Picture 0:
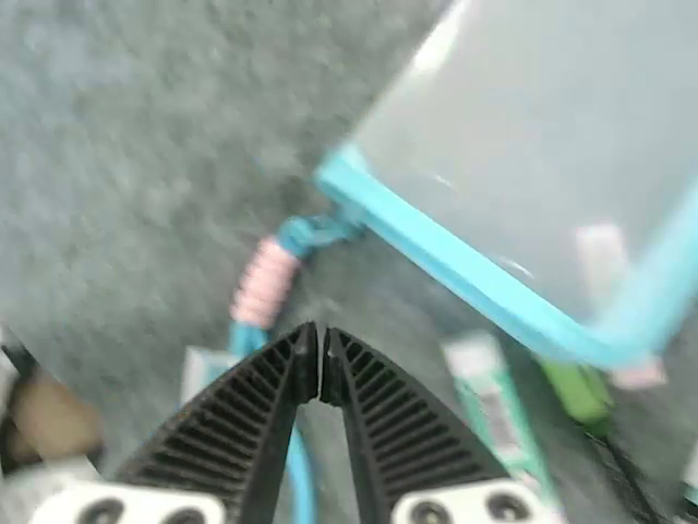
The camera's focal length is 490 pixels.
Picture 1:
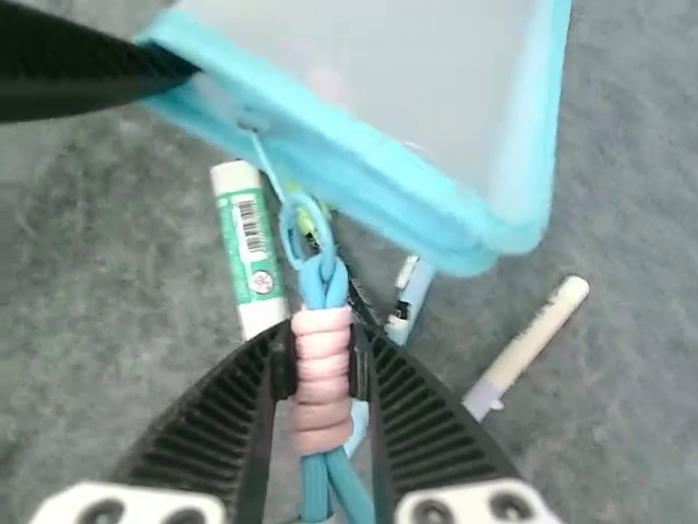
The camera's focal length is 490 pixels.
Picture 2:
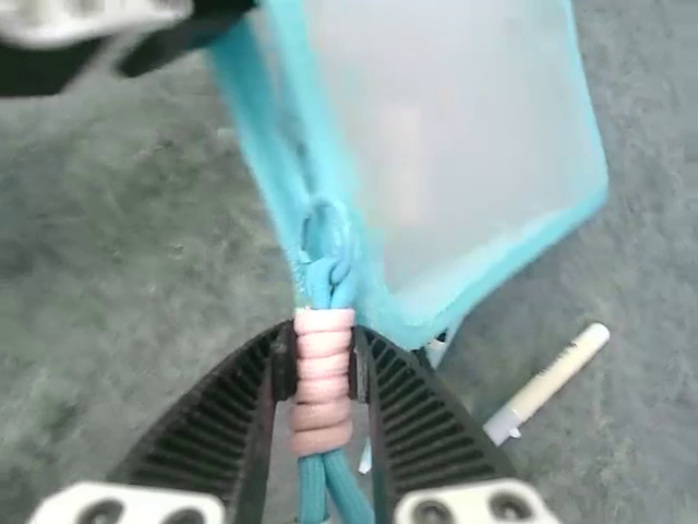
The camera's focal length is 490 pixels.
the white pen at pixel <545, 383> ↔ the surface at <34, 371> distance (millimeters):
242
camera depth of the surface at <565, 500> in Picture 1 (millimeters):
251
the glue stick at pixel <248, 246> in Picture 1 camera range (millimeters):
216
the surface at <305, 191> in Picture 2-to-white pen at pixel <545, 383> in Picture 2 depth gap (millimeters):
103
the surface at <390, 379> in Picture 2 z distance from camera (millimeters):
111
